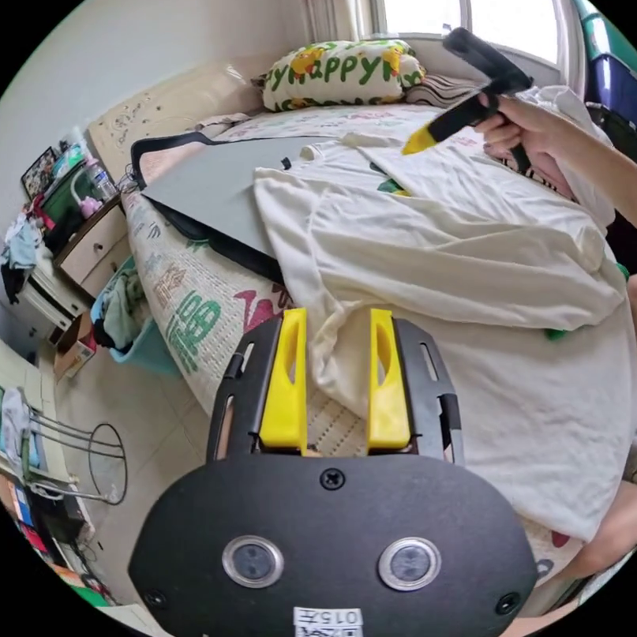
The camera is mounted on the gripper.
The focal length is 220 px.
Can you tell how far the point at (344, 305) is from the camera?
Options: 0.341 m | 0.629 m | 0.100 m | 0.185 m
0.185 m
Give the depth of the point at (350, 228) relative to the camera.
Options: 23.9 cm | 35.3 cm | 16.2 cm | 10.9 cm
23.9 cm
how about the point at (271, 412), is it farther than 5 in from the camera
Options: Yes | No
No
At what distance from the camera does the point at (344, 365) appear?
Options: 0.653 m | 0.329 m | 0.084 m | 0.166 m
0.166 m
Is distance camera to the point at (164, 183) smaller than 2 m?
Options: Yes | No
Yes
